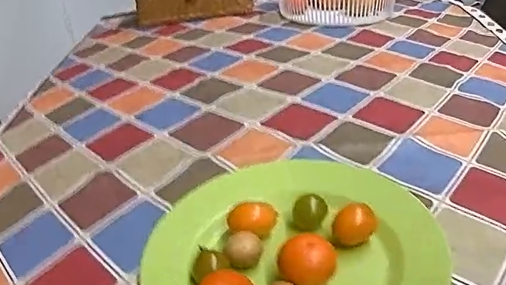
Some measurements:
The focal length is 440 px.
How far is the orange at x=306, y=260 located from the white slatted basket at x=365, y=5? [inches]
26 in

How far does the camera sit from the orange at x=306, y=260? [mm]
275 mm

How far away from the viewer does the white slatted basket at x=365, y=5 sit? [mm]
790 mm

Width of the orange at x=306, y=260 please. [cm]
4 cm

